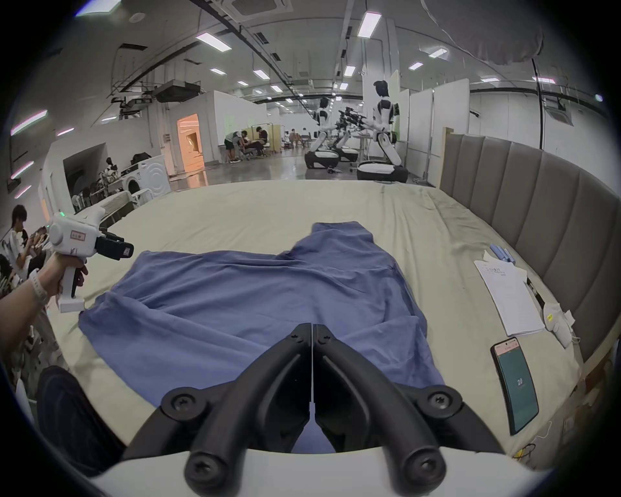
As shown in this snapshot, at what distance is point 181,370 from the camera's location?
0.17 m

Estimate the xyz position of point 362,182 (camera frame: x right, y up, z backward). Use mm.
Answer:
(279, 357, -931)

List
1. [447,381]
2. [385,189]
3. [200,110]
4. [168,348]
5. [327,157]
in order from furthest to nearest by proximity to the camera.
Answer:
1. [200,110]
2. [327,157]
3. [385,189]
4. [168,348]
5. [447,381]

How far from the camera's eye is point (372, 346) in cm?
20.1

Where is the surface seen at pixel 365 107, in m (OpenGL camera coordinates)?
(1.728, 4.386, -4.465)

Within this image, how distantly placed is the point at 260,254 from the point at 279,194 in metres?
0.45

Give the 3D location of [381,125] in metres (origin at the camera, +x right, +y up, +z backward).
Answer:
(0.882, 1.525, -1.847)

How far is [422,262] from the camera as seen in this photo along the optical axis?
350 millimetres

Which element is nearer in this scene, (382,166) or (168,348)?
(168,348)

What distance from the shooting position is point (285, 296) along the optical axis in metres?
0.29

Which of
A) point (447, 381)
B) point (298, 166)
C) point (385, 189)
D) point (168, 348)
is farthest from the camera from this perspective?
point (298, 166)

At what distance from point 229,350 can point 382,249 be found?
1.115 feet

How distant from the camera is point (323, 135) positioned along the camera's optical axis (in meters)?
3.37

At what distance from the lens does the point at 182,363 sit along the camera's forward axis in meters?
0.18

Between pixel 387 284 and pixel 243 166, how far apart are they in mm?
5970

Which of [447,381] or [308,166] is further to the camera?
[308,166]

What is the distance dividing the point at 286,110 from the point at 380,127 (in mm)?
6494

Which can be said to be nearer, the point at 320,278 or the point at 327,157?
the point at 320,278

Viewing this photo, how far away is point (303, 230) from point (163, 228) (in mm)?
536

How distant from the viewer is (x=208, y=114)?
16.902 ft

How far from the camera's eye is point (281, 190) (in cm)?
82.0

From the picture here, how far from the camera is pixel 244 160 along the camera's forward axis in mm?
6165

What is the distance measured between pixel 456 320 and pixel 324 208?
1.631 feet
